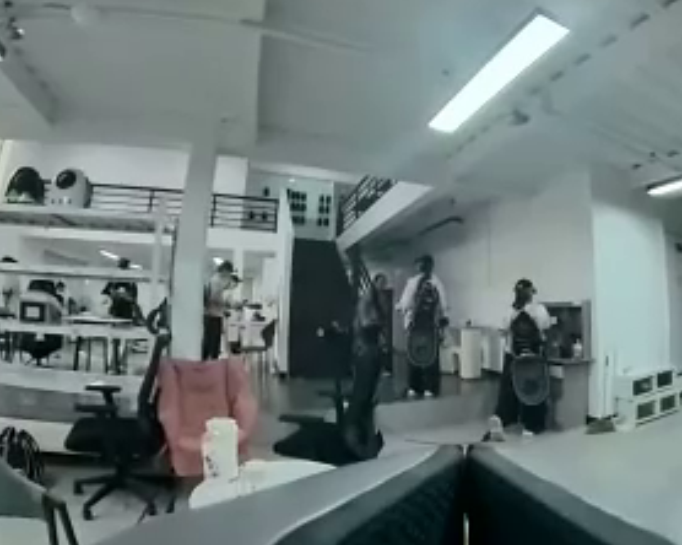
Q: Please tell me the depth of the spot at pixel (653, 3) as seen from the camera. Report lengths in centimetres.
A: 125.8 cm
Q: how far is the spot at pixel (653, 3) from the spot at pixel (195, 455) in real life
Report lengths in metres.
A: 3.774 m
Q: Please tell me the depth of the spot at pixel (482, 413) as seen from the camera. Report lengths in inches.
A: 148.7 in
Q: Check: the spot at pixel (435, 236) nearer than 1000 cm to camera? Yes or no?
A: yes
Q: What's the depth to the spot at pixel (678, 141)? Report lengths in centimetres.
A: 249.5 cm
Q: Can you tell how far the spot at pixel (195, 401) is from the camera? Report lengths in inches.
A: 104.3 in
